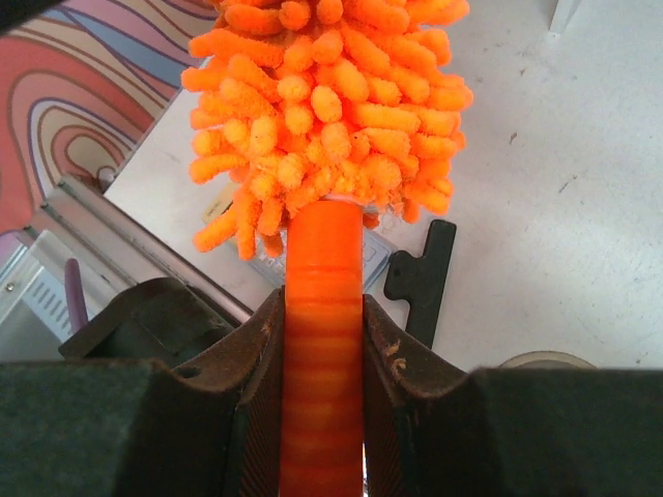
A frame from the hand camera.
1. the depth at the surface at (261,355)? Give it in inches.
I'd say 3.4 inches.
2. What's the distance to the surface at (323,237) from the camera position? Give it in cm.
I'd estimate 11.8 centimeters.
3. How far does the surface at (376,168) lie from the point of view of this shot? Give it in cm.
The camera is 11.4 centimeters from the surface at (376,168).
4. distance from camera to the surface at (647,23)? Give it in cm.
It's roughly 32.7 centimeters from the lens.
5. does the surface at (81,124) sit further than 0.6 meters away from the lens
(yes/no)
No.
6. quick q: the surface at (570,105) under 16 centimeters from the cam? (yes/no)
No.
